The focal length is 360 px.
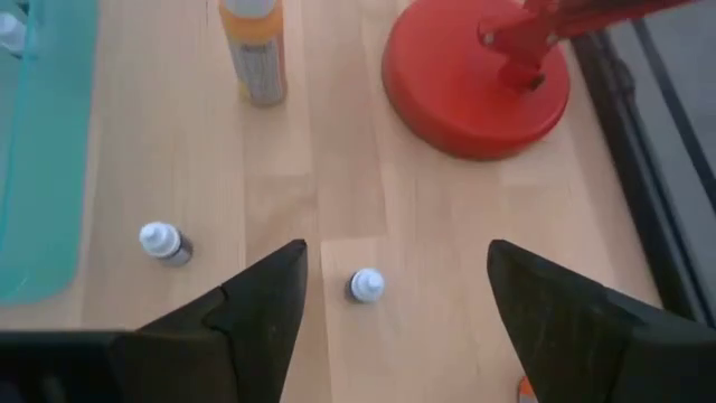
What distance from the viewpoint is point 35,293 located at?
188 millimetres

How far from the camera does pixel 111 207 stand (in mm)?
229

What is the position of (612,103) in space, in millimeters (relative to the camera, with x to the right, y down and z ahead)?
(210, -80, 296)

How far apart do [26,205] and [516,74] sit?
0.983 ft

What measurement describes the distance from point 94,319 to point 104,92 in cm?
15.3

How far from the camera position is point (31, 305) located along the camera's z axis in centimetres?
20.6

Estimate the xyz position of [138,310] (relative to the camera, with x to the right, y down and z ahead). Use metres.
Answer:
(-0.130, 0.065, 0.214)

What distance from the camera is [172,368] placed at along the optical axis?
0.152ft

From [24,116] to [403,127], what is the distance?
8.95 inches

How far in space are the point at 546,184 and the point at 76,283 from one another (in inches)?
12.91

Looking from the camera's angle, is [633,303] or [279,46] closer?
[633,303]

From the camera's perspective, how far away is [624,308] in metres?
0.064

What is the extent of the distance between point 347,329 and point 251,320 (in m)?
0.170

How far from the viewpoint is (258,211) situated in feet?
0.799

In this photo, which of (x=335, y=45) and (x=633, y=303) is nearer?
(x=633, y=303)

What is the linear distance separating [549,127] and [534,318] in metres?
0.237

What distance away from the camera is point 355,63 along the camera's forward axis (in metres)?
0.291

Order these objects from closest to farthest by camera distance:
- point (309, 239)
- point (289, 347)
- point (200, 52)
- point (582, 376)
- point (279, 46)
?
point (582, 376), point (289, 347), point (279, 46), point (309, 239), point (200, 52)

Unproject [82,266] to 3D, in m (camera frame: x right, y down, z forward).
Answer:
(-0.165, 0.040, 0.217)

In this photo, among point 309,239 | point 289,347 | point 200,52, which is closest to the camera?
point 289,347

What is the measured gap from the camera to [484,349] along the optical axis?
23.7 cm

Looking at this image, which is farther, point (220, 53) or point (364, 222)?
point (220, 53)

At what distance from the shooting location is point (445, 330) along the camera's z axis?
0.237m
